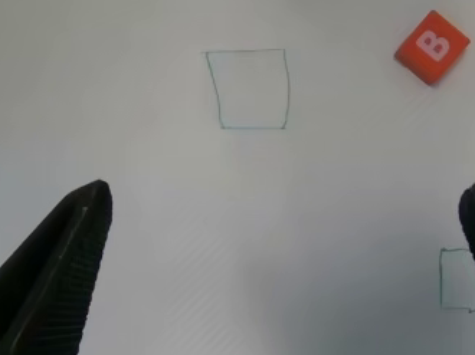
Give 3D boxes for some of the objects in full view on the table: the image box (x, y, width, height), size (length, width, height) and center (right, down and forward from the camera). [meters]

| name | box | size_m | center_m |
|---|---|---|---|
| red letter block | [394, 10, 75, 75] | [0.032, 0.029, 0.017] | [0.114, -0.075, 0.279] |

